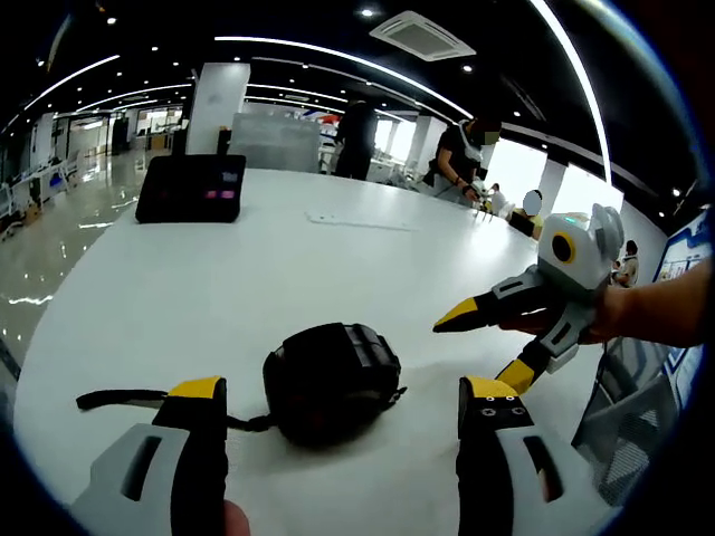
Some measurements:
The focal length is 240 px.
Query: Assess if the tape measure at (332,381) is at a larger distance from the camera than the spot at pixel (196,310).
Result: no
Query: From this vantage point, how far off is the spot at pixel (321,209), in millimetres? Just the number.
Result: 598
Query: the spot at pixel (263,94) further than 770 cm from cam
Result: no
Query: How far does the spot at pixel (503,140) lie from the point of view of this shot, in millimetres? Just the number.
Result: 4198
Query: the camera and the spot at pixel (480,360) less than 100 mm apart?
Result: no
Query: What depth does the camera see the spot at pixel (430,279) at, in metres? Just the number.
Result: 0.407
